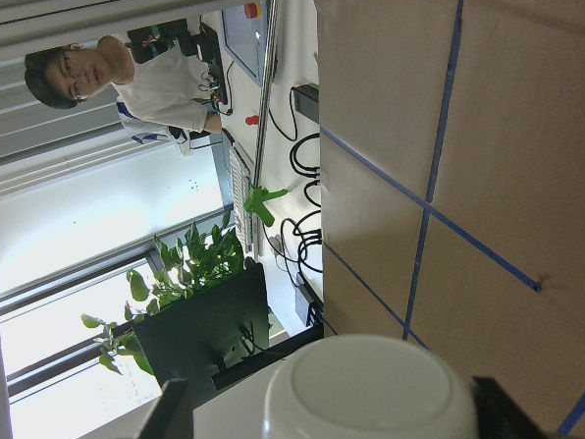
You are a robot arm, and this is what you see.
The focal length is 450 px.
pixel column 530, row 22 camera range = 35.3 cm
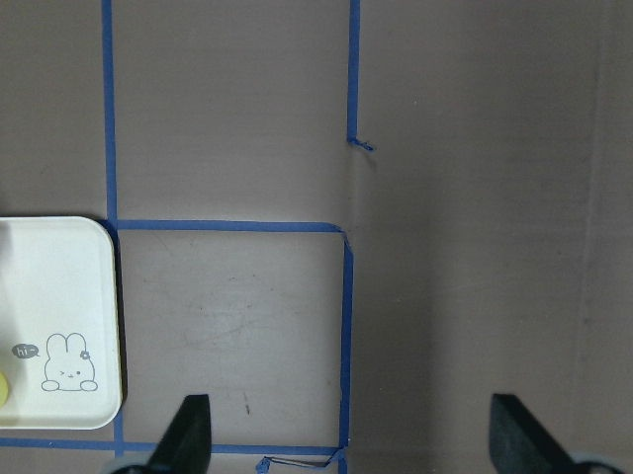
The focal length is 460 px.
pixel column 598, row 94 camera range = 44.5 cm
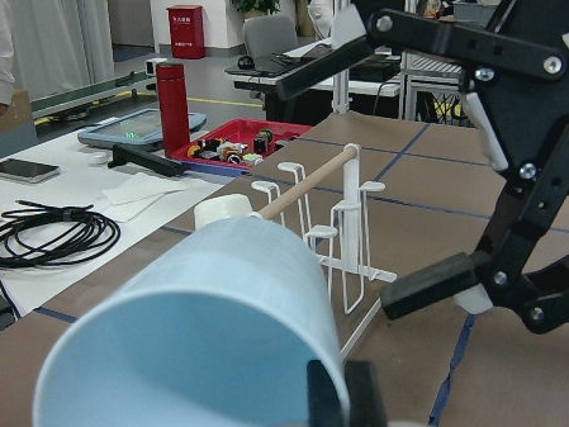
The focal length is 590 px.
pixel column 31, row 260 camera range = 96.1 cm
